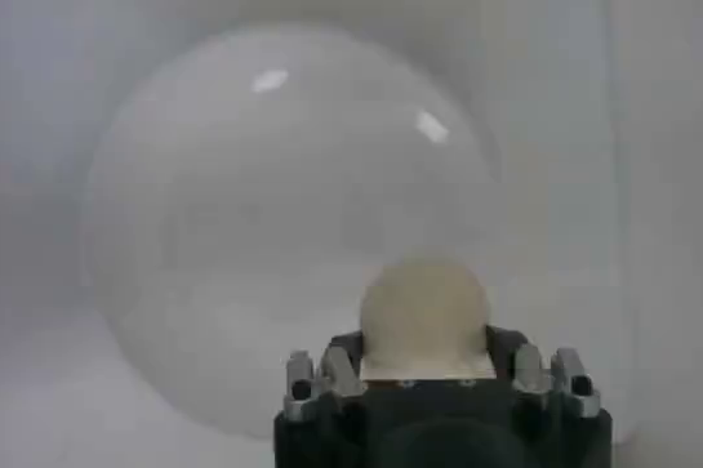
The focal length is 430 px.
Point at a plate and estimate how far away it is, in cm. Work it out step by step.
Pixel: (225, 230)
Opposite edges: (113, 325), (439, 89)
Apparent span = sqrt((439 - 113)^2 + (325 - 89)^2) = 402 px
Physical span ≈ 31.0 cm
Distance from the camera = focal length * physical span / apparent span = 430 * 31.0 / 402 = 33.2 cm
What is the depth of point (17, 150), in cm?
27.2
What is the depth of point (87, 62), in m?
0.285
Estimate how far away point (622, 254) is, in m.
0.450
